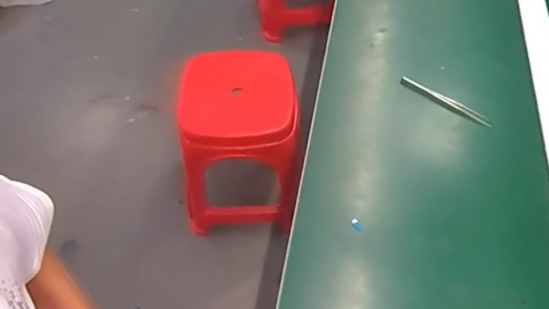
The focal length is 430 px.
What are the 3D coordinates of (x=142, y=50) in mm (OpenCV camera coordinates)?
(-562, -445, 1820)

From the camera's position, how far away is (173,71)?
1.551 metres

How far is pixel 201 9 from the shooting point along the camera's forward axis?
5.925 feet

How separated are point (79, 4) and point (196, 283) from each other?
1.308 meters

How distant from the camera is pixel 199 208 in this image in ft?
3.765

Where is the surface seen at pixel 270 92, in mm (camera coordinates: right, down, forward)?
(-10, -143, 992)

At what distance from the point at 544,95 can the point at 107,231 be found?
44.43 inches

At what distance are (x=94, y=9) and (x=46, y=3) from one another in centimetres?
19.4

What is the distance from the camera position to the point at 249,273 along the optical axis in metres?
1.161

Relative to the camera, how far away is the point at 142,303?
113.3cm

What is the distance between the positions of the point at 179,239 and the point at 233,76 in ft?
1.672

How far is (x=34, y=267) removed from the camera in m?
0.338

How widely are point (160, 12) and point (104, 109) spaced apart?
1.721ft

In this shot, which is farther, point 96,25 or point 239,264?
point 96,25

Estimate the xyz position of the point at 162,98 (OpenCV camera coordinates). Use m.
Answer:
(-0.398, -0.199, 1.514)

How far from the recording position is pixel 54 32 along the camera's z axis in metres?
1.819

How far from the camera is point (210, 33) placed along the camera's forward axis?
1844 mm

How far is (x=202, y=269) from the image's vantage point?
3.866 feet

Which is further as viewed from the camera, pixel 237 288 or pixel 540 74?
pixel 237 288

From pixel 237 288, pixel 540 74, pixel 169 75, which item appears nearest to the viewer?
pixel 540 74

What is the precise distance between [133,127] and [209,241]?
504mm

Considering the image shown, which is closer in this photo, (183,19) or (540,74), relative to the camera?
(540,74)

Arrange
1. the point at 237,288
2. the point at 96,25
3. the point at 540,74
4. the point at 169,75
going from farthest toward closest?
1. the point at 96,25
2. the point at 169,75
3. the point at 237,288
4. the point at 540,74
